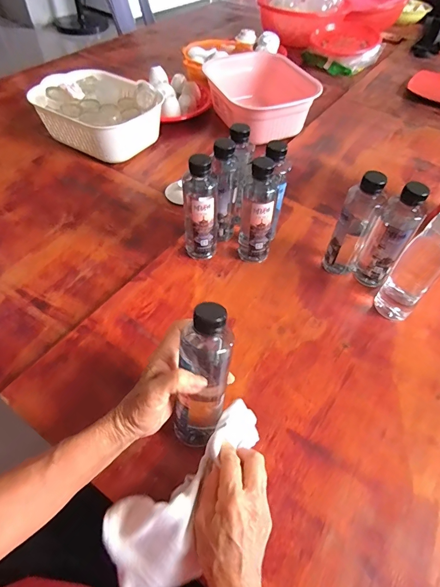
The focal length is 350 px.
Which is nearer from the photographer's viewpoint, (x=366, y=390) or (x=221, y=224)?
(x=366, y=390)

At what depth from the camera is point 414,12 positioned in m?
1.459

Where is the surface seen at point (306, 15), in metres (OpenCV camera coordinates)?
(0.308, -0.989, 1.251)

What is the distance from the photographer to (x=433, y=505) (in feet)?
1.283

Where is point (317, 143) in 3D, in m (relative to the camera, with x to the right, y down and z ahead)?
(0.238, -0.368, 0.861)

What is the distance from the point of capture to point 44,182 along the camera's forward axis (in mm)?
761

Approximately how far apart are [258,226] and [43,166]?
21.71 inches

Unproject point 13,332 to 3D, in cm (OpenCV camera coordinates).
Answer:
(-30.7, 5.7, 52.3)

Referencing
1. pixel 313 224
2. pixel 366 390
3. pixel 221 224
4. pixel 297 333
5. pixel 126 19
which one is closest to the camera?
pixel 366 390

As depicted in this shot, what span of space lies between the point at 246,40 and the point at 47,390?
1.297 metres

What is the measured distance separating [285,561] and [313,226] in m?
0.523

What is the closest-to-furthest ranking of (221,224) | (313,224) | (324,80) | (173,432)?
(173,432) < (221,224) < (313,224) < (324,80)

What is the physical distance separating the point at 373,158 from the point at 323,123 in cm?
18.7

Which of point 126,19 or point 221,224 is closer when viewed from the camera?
point 221,224

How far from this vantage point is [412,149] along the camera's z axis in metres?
0.862

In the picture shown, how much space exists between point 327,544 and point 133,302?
0.394 metres

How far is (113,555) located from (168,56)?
1.419m

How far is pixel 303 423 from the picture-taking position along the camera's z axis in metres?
0.439

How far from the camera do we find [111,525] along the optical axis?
13.49 inches

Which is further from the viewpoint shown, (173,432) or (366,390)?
(366,390)

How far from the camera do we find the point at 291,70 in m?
0.905

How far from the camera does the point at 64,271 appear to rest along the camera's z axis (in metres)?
0.609

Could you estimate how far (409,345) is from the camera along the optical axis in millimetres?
515
